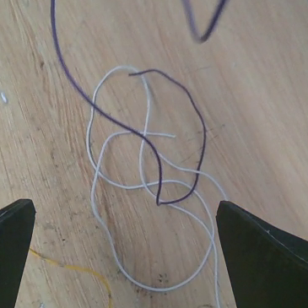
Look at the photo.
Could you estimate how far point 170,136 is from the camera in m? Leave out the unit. 0.288
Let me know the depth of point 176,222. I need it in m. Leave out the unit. 0.266
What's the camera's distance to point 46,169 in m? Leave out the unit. 0.234
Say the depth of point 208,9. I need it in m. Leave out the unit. 0.355
